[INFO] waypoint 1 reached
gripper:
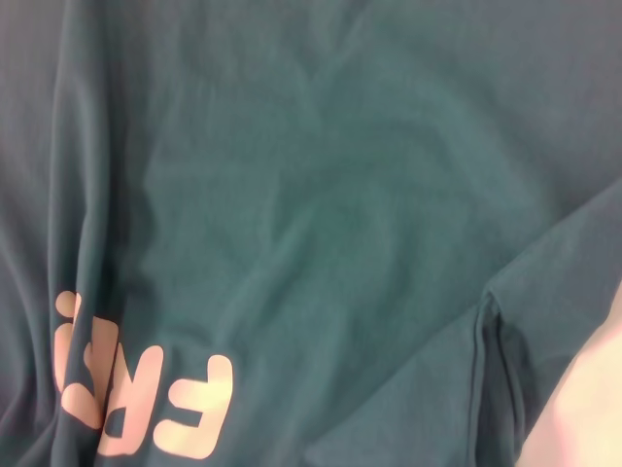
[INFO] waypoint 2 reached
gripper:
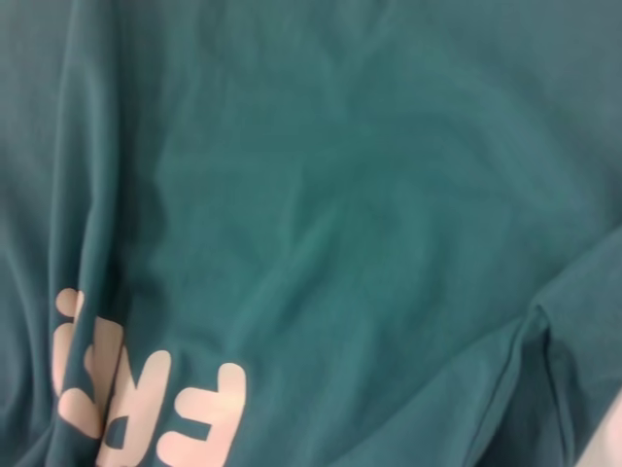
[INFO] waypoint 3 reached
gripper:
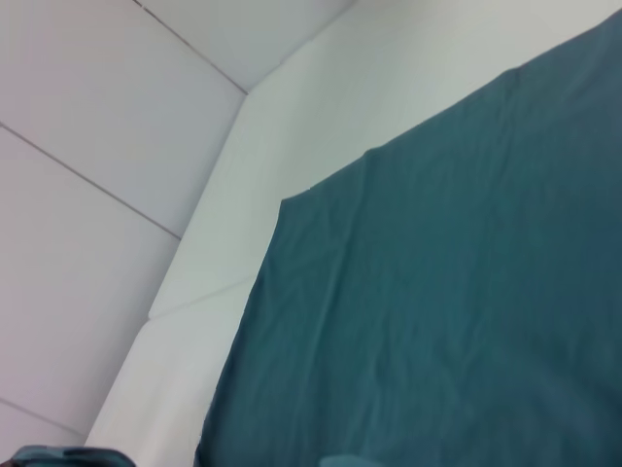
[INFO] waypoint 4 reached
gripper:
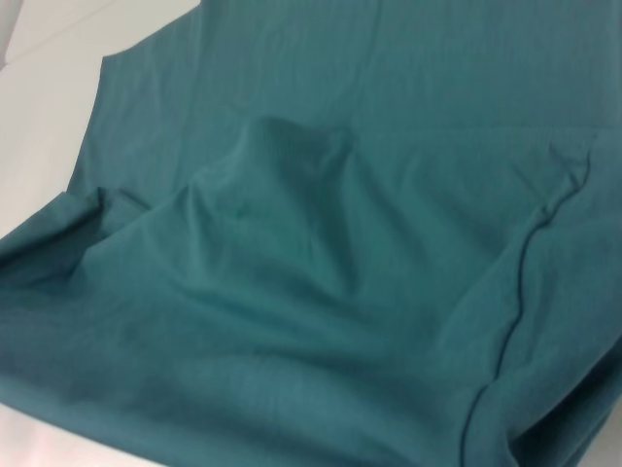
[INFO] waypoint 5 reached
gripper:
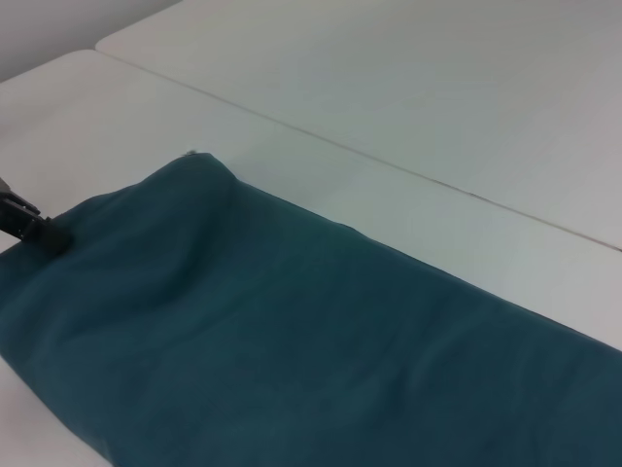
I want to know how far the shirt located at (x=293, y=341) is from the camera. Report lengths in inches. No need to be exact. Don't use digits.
fourteen inches

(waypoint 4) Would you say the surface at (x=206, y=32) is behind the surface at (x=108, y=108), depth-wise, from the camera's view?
no

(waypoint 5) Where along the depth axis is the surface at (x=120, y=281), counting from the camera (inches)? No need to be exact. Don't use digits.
sixteen inches

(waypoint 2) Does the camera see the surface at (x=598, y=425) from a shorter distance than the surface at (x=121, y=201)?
yes

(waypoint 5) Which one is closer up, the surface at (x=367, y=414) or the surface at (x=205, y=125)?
the surface at (x=367, y=414)

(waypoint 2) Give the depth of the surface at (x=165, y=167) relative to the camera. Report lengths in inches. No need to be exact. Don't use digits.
eleven inches

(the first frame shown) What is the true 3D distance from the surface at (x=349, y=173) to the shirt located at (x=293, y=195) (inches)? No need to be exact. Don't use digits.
one inch

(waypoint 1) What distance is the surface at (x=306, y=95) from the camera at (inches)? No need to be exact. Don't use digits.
eleven inches

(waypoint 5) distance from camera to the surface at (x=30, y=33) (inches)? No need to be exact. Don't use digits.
thirty-one inches

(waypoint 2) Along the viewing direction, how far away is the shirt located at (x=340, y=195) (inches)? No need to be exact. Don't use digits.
ten inches

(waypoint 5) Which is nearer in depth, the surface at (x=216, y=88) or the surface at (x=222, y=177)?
the surface at (x=222, y=177)

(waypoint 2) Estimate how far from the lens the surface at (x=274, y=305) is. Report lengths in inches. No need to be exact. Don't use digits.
ten inches

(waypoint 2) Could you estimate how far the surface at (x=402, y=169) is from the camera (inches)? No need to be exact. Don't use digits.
ten inches

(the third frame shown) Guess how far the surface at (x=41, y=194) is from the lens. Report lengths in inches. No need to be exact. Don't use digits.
forty inches

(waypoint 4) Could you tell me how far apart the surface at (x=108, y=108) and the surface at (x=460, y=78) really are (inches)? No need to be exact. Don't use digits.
sixteen inches

